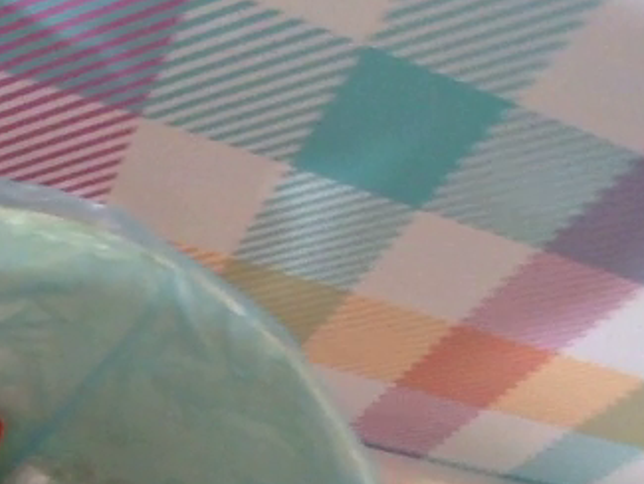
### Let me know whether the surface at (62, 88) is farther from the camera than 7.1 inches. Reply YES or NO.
YES

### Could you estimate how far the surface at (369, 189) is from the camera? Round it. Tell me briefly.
It's about 18 inches away.

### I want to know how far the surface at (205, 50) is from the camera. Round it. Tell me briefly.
Maybe 15 inches.

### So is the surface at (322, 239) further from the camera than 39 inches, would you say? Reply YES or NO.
NO

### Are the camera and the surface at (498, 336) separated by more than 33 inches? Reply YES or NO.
NO

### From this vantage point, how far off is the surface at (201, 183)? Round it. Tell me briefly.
It's roughly 18 inches from the lens.

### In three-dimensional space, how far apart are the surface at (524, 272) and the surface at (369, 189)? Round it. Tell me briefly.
About 5 inches apart.

